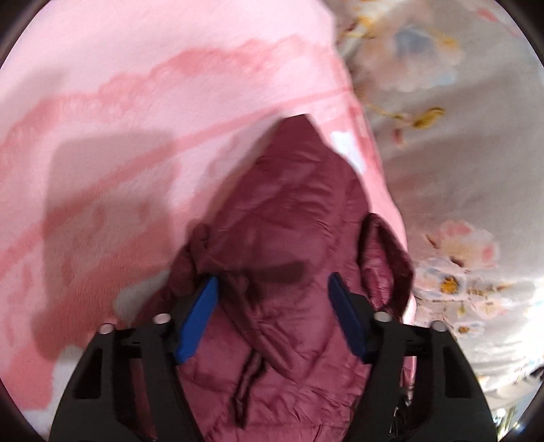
Is it point [211, 53] or point [412, 113] that's closer to the camera?
Answer:
point [211, 53]
What's the spatial distance between point [211, 53] and point [381, 173]? [mm] A rough figure will do.
Answer:
about 393 millimetres
Which is the far one, point [381, 173] or point [265, 132]?
Answer:
point [381, 173]
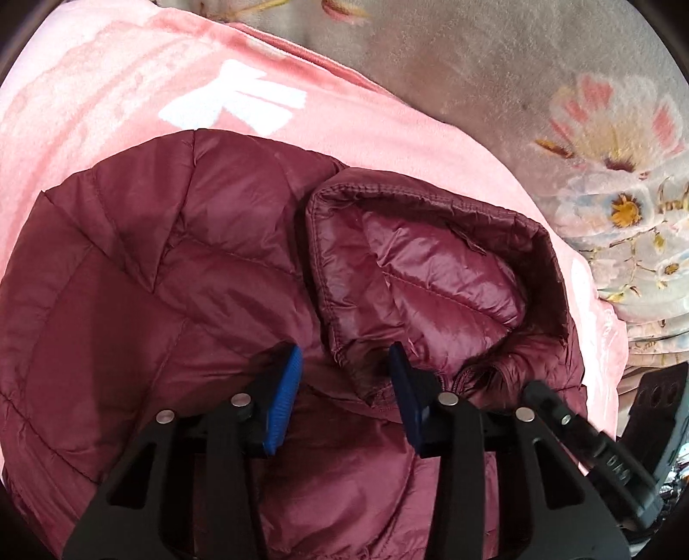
Is it point [513, 371] or point [388, 447] that's closer to the camera?
Answer:
point [388, 447]
What's the spatial distance between point [388, 447] and point [365, 315]? [mm] A rough figure will do.
Answer:
about 68 millimetres
Which is the far one, point [475, 354] or point [349, 96]?
Answer:
point [349, 96]
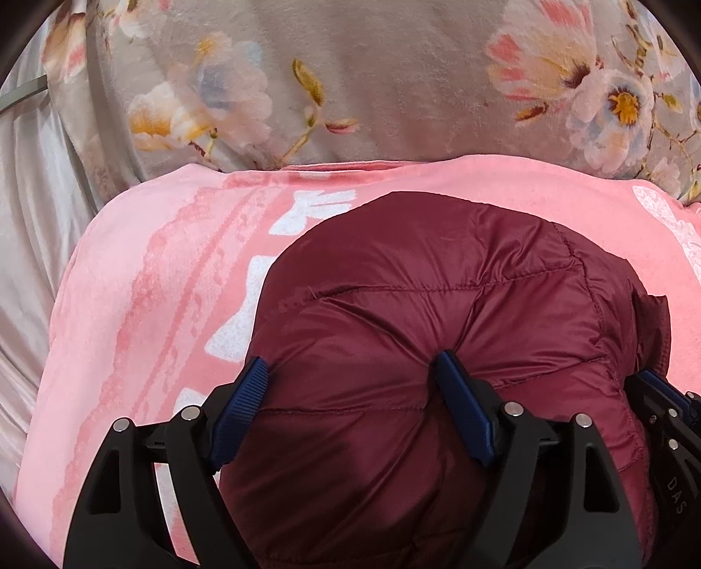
Is it point [193, 245] or point [366, 459] that's closer to the camera?
Answer:
point [366, 459]
What's the spatial distance between point [185, 443] and point [458, 154]? [mm] A rough figure will do.
Answer:
about 401 millimetres
Which is the far one, point [185, 443] or point [549, 235]?
Answer:
point [549, 235]
